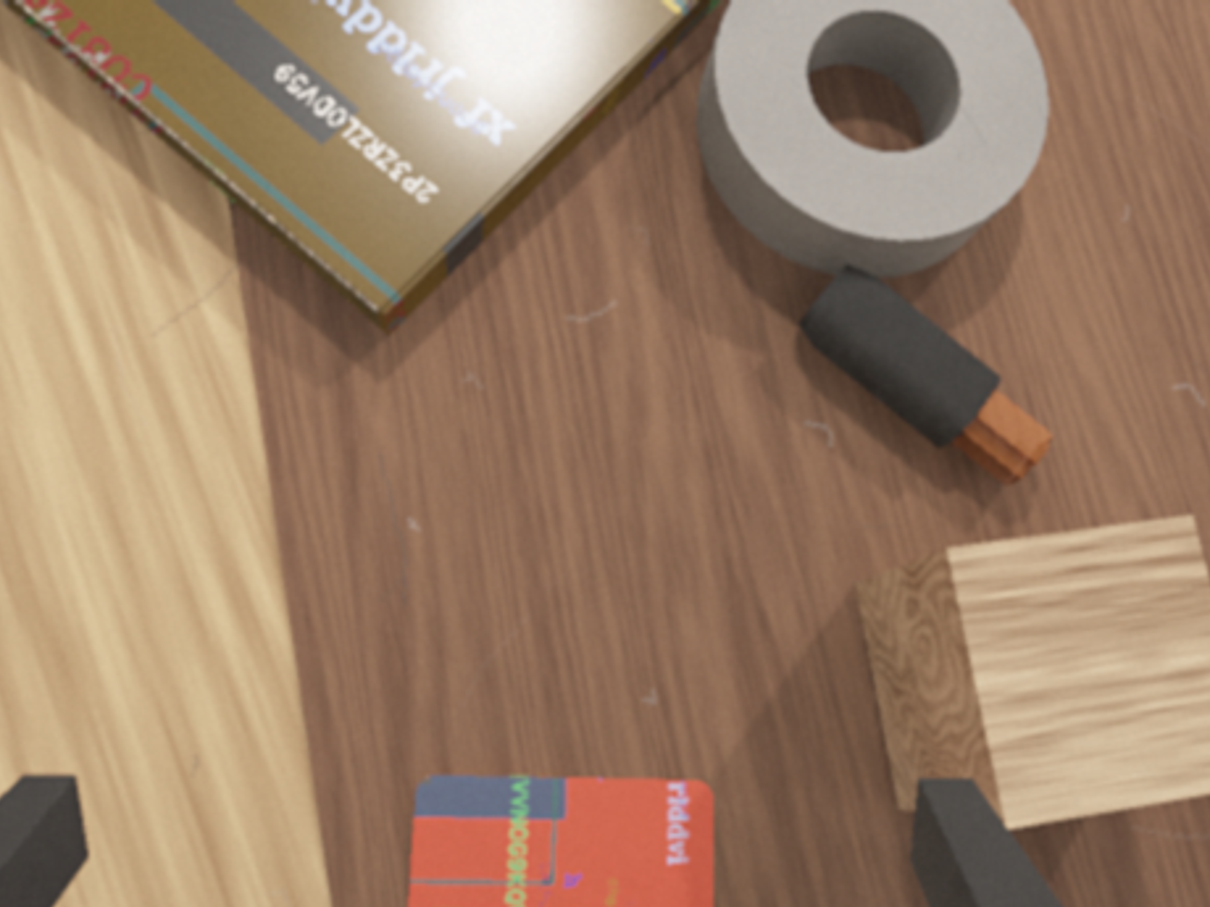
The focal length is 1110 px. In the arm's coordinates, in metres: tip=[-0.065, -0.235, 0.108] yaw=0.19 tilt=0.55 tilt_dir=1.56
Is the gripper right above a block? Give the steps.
Block: at (1058, 671)
Going straight down, the gripper lands at: (484, 777)
Error right in the image ≈ 0.089 m
Error up in the image ≈ 0.018 m
Image right, in the arm's axes = (cos(yaw), sin(yaw)) = (cos(0.19), sin(0.19)) = (0.982, 0.189)
Image up, in the arm's axes = (-sin(yaw), cos(yaw)) = (-0.189, 0.982)
Move = error right × image right + error up × image up = 0.089 × (0.982, 0.189) + 0.018 × (-0.189, 0.982) = (0.084, 0.034) m
Goal = tip + move = (-0.065, -0.235) + (0.084, 0.034) = (0.019, -0.201) m
Distance to move = √(0.084² + 0.034²) = 0.091 m
Lined up (within 0.02 m)? 0.091 ≥ 0.02, so no
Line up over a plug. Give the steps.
Plug: at (921, 374)
Going straight down, the gripper lands at: (484, 777)
Error right in the image ≈ 0.083 m
Error up in the image ≈ 0.076 m
Image right, in the arm's axes = (cos(yaw), sin(yaw)) = (cos(0.19), sin(0.19)) = (0.982, 0.189)
Image up, in the arm's axes = (-sin(yaw), cos(yaw)) = (-0.189, 0.982)
Move = error right × image right + error up × image up = 0.083 × (0.982, 0.189) + 0.076 × (-0.189, 0.982) = (0.067, 0.090) m
Goal = tip + move = (-0.065, -0.235) + (0.067, 0.090) = (0.002, -0.145) m
Distance to move = √(0.067² + 0.090²) = 0.112 m
Lined up before moving (within 0.02 m)? 0.112 ≥ 0.02, so no
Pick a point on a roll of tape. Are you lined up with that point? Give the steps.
Roll of tape: at (845, 185)
Going straight down, the gripper lands at: (484, 777)
Error right in the image ≈ 0.066 m
Error up in the image ≈ 0.111 m
Image right, in the arm's axes = (cos(yaw), sin(yaw)) = (cos(0.19), sin(0.19)) = (0.982, 0.189)
Image up, in the arm's axes = (-sin(yaw), cos(yaw)) = (-0.189, 0.982)
Move = error right × image right + error up × image up = 0.066 × (0.982, 0.189) + 0.111 × (-0.189, 0.982) = (0.044, 0.121) m
Goal = tip + move = (-0.065, -0.235) + (0.044, 0.121) = (-0.021, -0.114) m
Distance to move = √(0.044² + 0.121²) = 0.129 m
Lined up (within 0.02 m)? 0.129 ≥ 0.02, so no
